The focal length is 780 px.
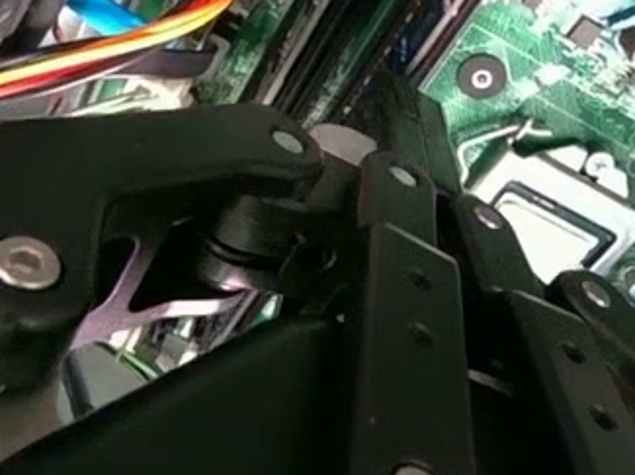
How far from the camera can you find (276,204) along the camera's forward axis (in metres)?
0.112

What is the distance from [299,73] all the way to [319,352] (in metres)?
0.106

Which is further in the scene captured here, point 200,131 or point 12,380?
point 200,131

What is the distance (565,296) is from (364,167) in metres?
0.037

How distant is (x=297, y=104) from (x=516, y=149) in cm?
5.6

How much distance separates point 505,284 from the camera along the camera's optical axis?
4.50 inches

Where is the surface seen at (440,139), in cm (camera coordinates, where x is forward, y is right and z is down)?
(15.2, 2.4, -1.9)

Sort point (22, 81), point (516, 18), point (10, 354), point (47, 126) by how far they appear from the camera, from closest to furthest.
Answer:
point (10, 354) → point (47, 126) → point (22, 81) → point (516, 18)

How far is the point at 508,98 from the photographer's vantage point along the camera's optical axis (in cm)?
18.7

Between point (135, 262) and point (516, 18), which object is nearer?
point (135, 262)

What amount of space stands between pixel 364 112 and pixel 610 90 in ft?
0.212

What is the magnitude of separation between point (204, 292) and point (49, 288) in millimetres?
40

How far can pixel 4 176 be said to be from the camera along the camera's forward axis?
3.31 inches

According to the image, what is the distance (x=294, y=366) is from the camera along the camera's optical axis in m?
0.084

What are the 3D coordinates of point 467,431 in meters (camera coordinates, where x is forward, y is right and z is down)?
(0.077, 0.015, 0.019)

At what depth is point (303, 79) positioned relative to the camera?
0.182m

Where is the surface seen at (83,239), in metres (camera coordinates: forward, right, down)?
(0.082, -0.024, 0.000)

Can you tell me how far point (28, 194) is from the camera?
84 mm

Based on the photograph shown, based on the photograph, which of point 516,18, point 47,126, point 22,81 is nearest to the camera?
point 47,126

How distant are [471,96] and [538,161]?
2.4 cm

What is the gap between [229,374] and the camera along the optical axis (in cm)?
7.9

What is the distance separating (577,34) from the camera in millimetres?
173
